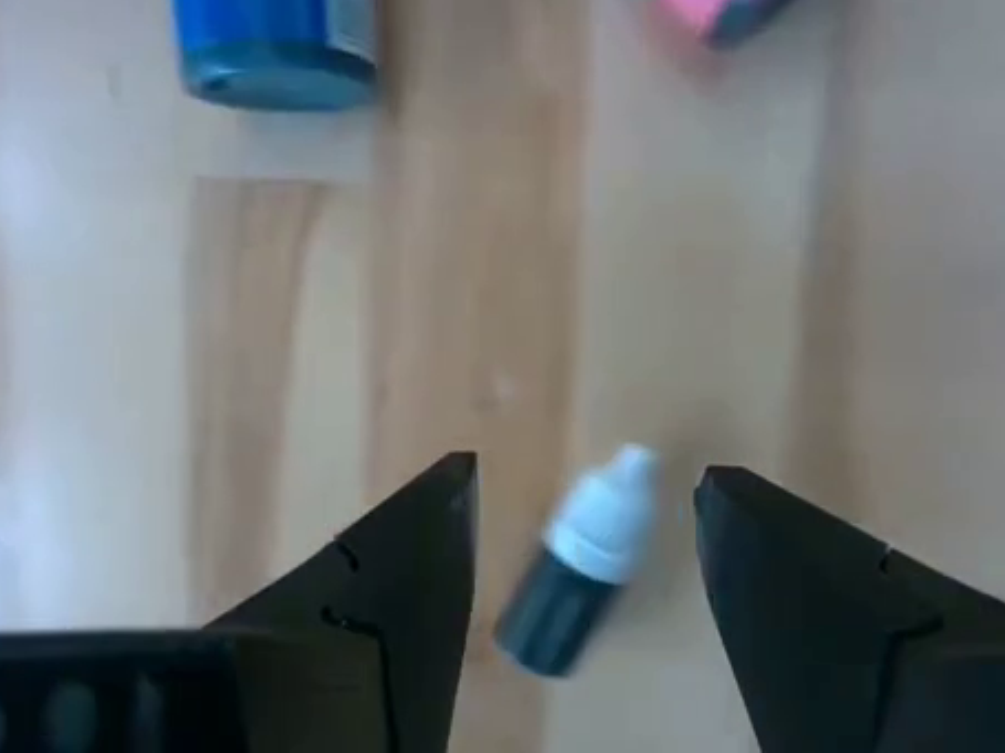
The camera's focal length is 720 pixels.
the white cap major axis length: 0.028 metres
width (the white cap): 0.016 metres
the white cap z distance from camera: 0.139 metres
